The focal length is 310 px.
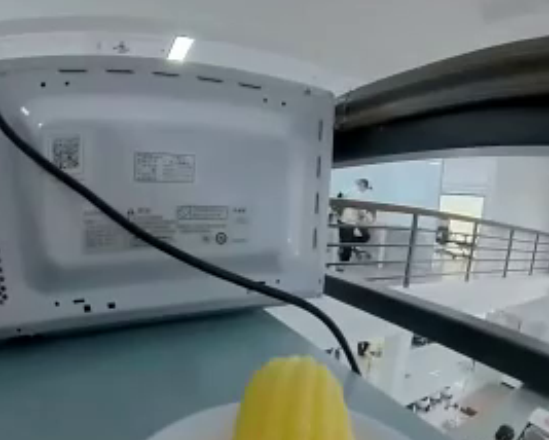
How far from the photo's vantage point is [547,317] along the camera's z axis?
4.366m

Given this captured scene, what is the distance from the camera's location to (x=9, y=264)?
0.657 ft

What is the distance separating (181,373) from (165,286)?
0.079 meters

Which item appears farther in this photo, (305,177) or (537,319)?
(537,319)

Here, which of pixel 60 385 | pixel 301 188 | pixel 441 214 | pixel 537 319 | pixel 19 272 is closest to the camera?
pixel 60 385

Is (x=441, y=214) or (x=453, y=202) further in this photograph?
(x=453, y=202)

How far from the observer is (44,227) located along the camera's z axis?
20.7 centimetres

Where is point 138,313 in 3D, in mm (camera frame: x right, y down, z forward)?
(-115, 74, 241)

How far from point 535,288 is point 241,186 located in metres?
6.016

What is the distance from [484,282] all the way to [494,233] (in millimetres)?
789

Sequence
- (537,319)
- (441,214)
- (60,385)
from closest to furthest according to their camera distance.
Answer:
(60,385)
(441,214)
(537,319)

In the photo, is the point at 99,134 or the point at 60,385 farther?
the point at 99,134

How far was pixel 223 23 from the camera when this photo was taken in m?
2.062

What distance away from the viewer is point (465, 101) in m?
0.206

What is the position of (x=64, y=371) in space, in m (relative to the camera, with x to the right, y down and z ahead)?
(-0.153, 0.099, 0.181)

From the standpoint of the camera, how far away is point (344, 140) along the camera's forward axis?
0.341m

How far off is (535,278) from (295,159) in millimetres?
5950

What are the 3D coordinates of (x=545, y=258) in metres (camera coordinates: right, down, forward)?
(4.920, 0.398, 4.532)

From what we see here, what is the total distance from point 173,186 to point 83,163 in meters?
0.068

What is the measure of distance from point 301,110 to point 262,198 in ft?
0.318

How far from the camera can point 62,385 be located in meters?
0.164

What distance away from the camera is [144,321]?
0.271m

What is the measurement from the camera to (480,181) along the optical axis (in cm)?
426.0
